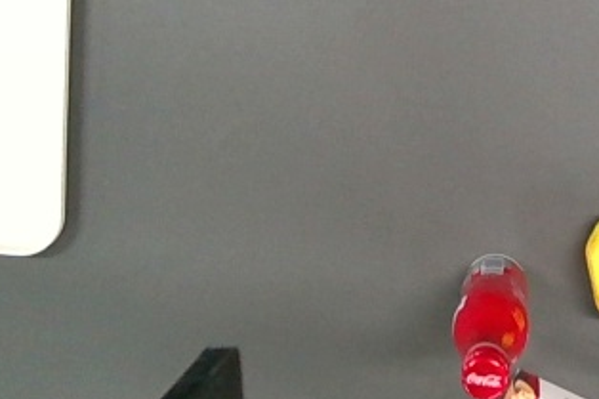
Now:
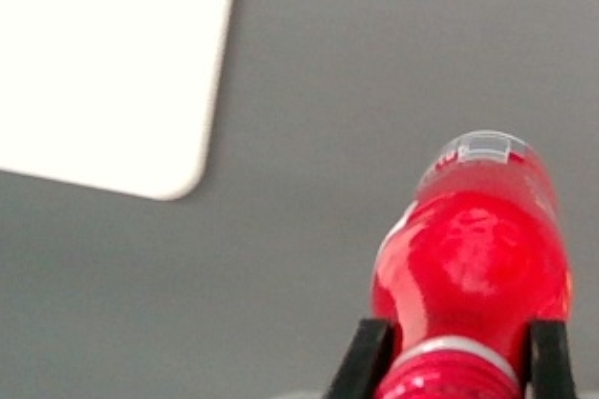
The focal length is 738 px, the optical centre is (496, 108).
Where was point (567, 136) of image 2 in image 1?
[419, 144]
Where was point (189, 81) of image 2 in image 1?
[45, 137]
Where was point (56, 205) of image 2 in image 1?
out of view
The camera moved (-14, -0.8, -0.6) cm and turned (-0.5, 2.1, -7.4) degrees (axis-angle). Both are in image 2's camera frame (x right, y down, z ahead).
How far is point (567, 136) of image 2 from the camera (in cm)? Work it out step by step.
Same point in image 1: (419, 144)
Lens distortion: small
Without the rotation = (419, 144) rotated by (0.5, -2.1, 7.4) degrees = (388, 126)
Parallax in x = 388 - 567 = -179 px
Pixels from centre = 388 - 496 = -108 px
Depth = (focal length · move right - pixels from centre · move ahead) / parallax = (738 · (-14) - (-108) · (-0.6)) / (-179) = (-10332 - 64.8) / (-179) = -10396.8 / (-179) = 58.1 cm
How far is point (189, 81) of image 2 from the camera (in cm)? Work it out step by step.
Same point in image 1: (45, 137)
Lens distortion: small
Without the rotation = (45, 137) rotated by (0.5, -2.1, 7.4) degrees = (7, 70)
Parallax in x = 7 - 189 = -182 px
Pixels from centre = 7 - 496 = -489 px
Depth = (focal length · move right - pixels from centre · move ahead) / parallax = (738 · (-14) - (-489) · (-0.6)) / (-182) = (-10332 - 293.4) / (-182) = -10625.4 / (-182) = 58.4 cm
